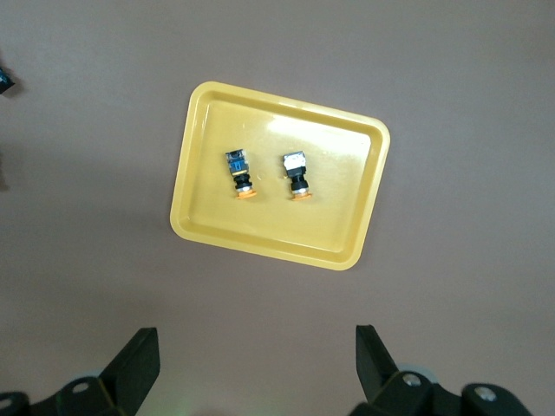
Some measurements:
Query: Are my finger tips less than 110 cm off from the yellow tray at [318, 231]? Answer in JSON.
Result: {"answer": true}
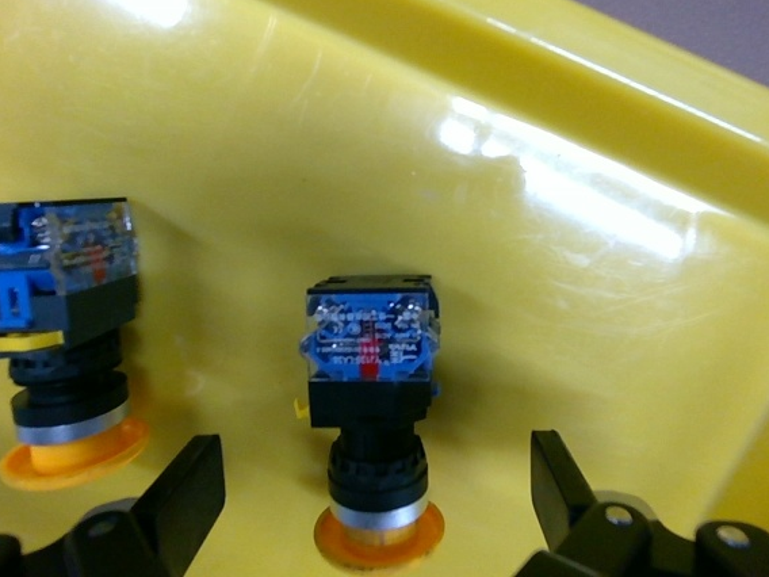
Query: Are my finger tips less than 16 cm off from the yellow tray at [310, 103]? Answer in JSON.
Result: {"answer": true}
